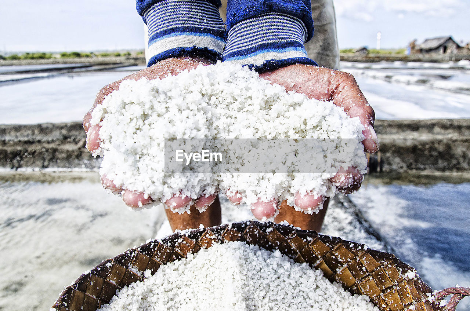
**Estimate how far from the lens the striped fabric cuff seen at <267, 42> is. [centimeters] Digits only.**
35.3

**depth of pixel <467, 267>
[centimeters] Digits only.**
39.6

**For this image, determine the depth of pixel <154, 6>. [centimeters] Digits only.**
38.0

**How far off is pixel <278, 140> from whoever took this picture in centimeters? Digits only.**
26.3

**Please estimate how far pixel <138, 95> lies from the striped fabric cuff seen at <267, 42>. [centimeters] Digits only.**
16.5

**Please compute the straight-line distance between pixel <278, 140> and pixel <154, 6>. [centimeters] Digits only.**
23.2

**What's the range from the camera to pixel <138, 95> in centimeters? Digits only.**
25.1

